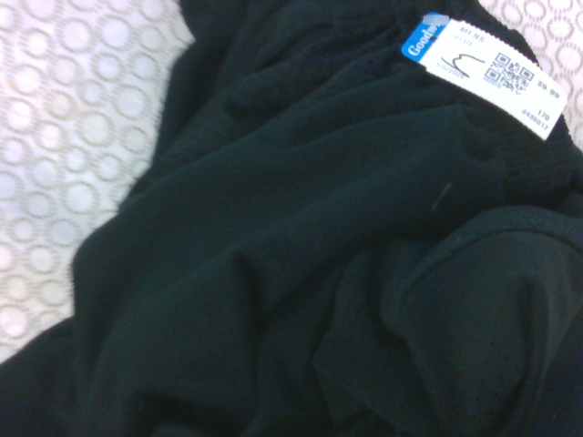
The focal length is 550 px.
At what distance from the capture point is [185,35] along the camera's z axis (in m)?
0.234
